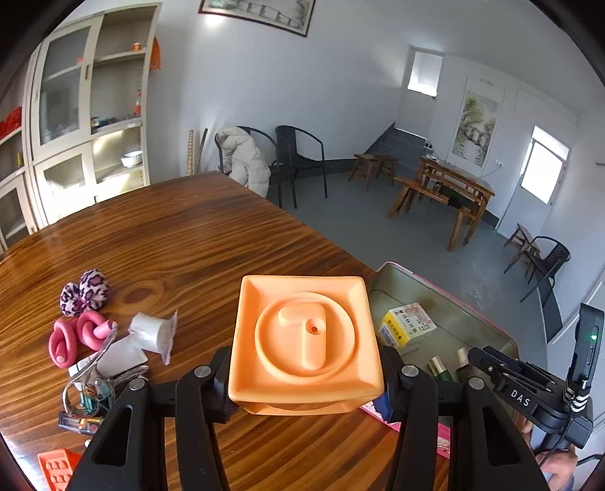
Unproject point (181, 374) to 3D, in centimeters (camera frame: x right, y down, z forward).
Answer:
(-12.9, 11.1, 19.7)

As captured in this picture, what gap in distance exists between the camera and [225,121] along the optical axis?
1.68 m

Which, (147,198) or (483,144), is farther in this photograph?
(483,144)

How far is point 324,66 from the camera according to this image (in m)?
1.95

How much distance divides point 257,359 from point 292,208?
2.18 m

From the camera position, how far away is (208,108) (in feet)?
4.90

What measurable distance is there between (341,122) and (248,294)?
330.8 centimetres

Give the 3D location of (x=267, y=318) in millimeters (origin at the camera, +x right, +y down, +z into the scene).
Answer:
(-15, 20, 85)

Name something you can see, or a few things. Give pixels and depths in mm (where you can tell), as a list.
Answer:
- wooden table (188, 234): 384 mm
- white wrapped roll (151, 332): 188 mm
- orange square dish (306, 332): 80 mm
- leopard-print scrunchie (85, 292)
- orange tray (56, 468)

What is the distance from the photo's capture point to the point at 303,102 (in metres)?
2.13

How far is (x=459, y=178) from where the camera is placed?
2073 mm

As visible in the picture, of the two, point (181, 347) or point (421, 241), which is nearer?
point (181, 347)

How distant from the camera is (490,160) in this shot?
8.993 feet

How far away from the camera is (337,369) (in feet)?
0.24

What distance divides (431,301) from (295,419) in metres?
0.23

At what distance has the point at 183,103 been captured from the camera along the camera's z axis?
1.31 meters

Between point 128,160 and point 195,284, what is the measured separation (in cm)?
149.3

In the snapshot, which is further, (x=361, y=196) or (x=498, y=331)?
(x=361, y=196)
